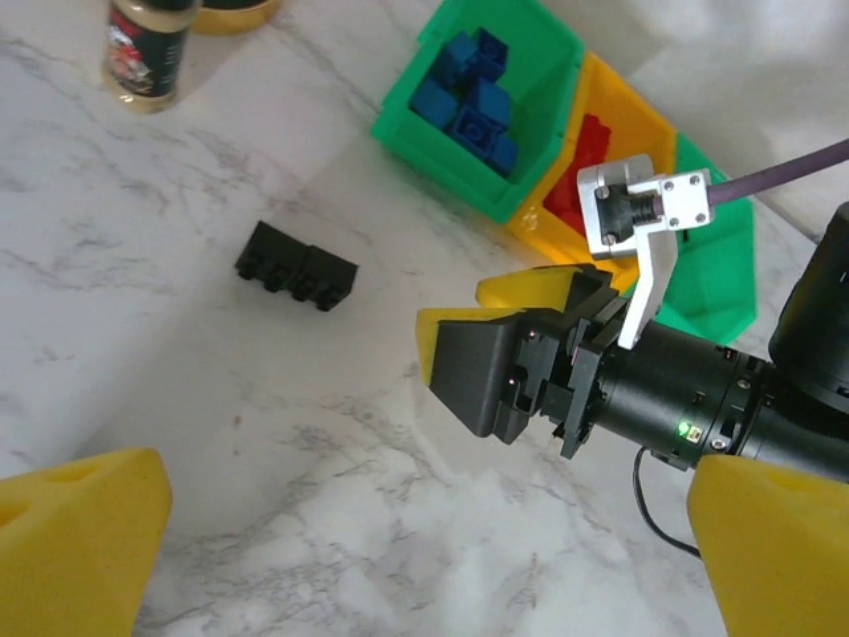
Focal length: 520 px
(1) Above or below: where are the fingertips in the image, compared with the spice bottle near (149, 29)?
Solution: The fingertips appear below the spice bottle near (149, 29) in the image.
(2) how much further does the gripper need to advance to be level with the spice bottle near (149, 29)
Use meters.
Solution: The spice bottle near (149, 29): 0.216 meters.
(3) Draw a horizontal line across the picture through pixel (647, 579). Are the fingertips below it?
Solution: No.
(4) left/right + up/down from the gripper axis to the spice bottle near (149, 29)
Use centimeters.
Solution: Move 13.8 centimeters to the left and 7.1 centimeters up.
